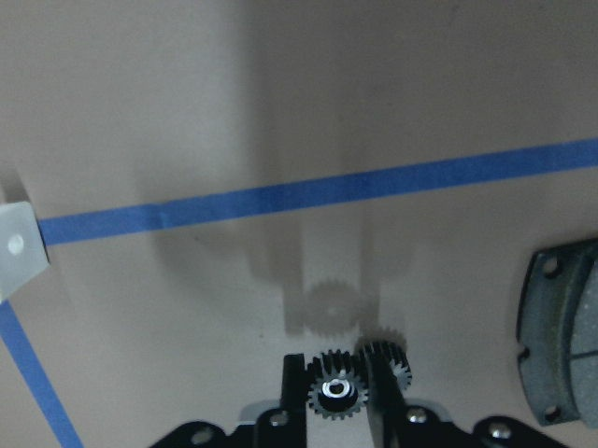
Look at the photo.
The range from the camera to the spot at x=204, y=361 is 176 millimeters.
The depth of the spot at x=514, y=423 is 105 millimeters.
The camera's distance to the spot at x=200, y=299 comes out to 163 millimeters.
Seen from the camera, the spot at x=42, y=253 lies at a depth of 151 millimeters.
The spot at x=127, y=161 is at a depth of 141 millimeters.
From the viewpoint of this photo, the spot at x=232, y=206 is 148 millimeters away.
The distance between the lens and the spot at x=234, y=356 is 175 millimeters.
